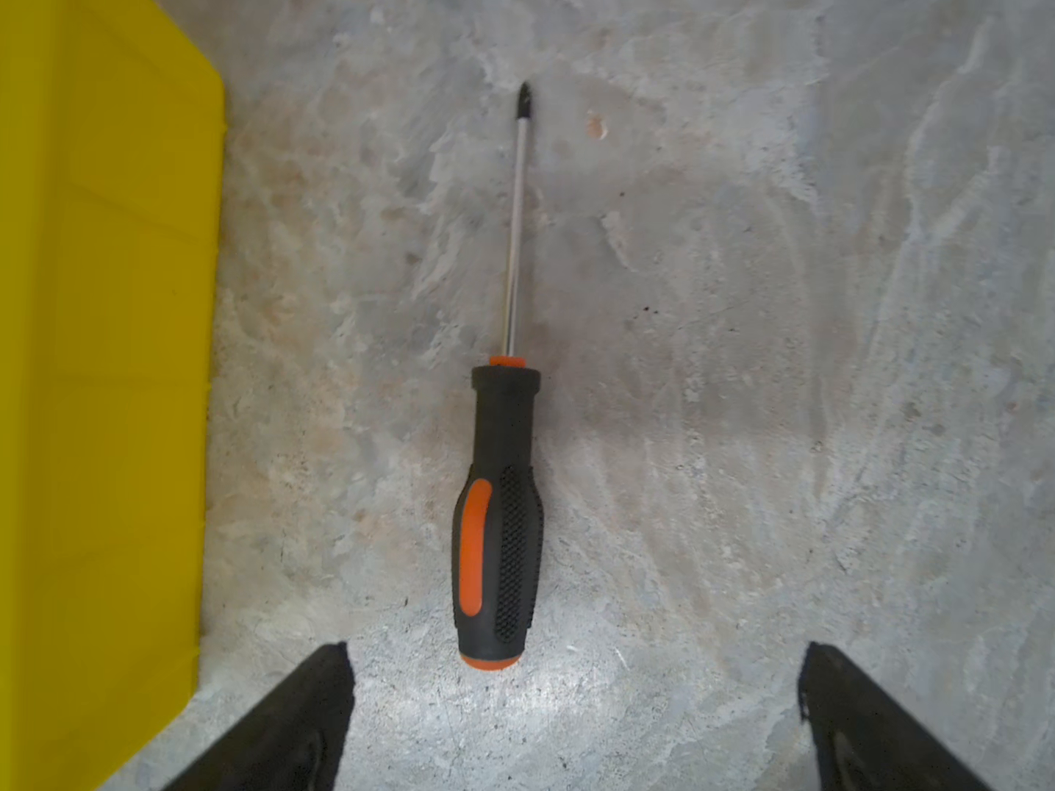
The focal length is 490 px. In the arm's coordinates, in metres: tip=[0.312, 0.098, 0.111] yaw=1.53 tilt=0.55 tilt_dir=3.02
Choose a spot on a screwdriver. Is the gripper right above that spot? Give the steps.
Screwdriver: pixel (500, 497)
Where the gripper would land: (575, 533)
Gap right in the picture ≈ -0.026 m
Gap up in the picture ≈ 0.017 m
Picture right, in the arm's axes = (cos(yaw), sin(yaw)) = (cos(1.53), sin(1.53)) = (0.041, 0.999)
Picture up, in the arm's axes = (-sin(yaw), cos(yaw)) = (-0.999, 0.041)
Move = gap right · picture right + gap up · picture up = -0.026 · (0.041, 0.999) + 0.017 · (-0.999, 0.041) = (-0.018, -0.025) m
Goal = tip + move = (0.312, 0.098) + (-0.018, -0.025) = (0.294, 0.073) m
Length of the move = √((-0.018)² + (-0.025)²) = 0.031 m
Lined up (within 0.02 m)? 0.031 ≥ 0.02, so no
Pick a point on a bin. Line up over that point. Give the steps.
Bin: pixel (44, 298)
Where the gripper would land: (575, 533)
Gap right in the picture ≈ -0.125 m
Gap up in the picture ≈ 0.066 m
Picture right, in the arm's axes = (cos(yaw), sin(yaw)) = (cos(1.53), sin(1.53)) = (0.041, 0.999)
Picture up, in the arm's axes = (-sin(yaw), cos(yaw)) = (-0.999, 0.041)
Move = gap right · picture right + gap up · picture up = -0.125 · (0.041, 0.999) + 0.066 · (-0.999, 0.041) = (-0.071, -0.122) m
Goal = tip + move = (0.312, 0.098) + (-0.071, -0.122) = (0.241, -0.024) m
Length of the move = √((-0.071)² + (-0.122)²) = 0.141 m
Lined up to begin with (within 0.02 m)? 0.141 ≥ 0.02, so no
